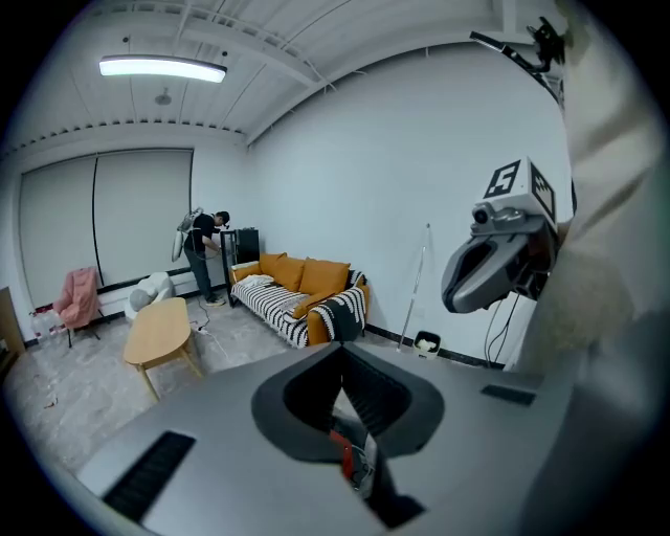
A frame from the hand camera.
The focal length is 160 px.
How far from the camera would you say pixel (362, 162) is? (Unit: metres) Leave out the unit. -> 1.27
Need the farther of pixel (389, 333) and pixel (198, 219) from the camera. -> pixel (198, 219)
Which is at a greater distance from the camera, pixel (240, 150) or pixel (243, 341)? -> pixel (240, 150)
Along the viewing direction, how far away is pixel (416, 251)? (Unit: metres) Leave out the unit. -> 1.16
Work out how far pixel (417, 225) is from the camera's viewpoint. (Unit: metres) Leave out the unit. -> 1.12
